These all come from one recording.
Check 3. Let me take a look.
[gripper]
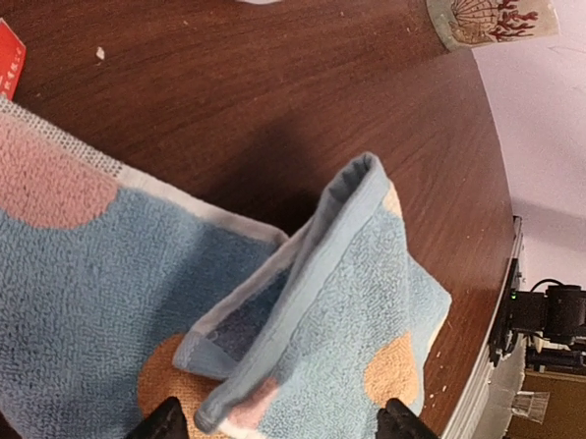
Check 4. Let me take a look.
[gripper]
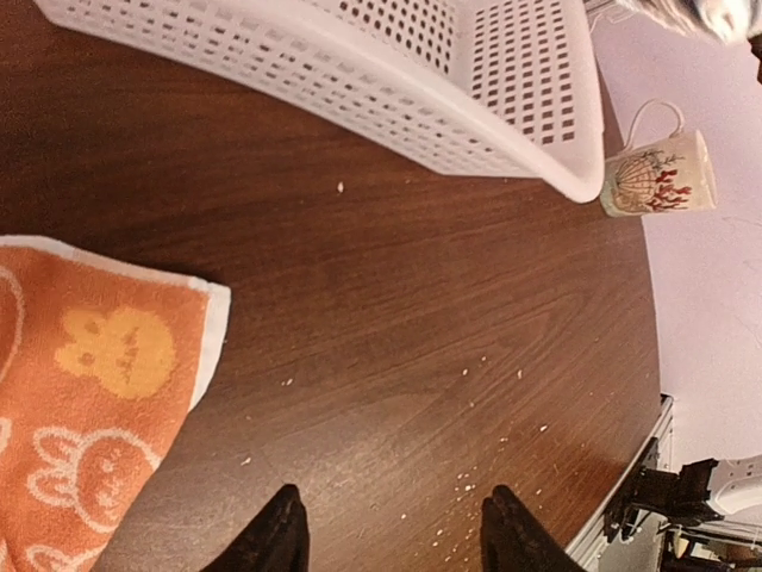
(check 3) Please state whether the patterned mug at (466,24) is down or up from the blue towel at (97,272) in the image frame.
up
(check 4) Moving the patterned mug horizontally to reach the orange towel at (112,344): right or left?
left
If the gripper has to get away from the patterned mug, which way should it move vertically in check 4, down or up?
down
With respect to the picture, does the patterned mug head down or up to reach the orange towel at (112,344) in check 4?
down
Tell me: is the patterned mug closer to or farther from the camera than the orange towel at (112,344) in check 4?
farther
